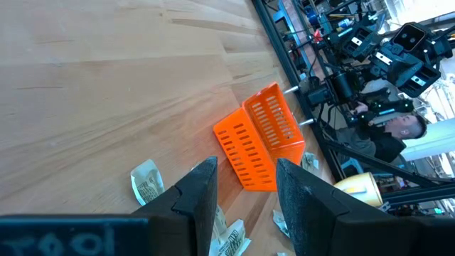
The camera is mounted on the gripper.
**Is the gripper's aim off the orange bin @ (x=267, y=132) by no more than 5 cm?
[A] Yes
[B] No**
[B]

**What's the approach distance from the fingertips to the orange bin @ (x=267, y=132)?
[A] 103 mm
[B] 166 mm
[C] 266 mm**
[C]

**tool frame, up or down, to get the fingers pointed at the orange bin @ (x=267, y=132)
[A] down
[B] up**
[A]

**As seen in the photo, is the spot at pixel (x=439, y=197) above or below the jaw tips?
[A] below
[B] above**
[A]

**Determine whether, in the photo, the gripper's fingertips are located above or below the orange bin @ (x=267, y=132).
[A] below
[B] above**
[A]

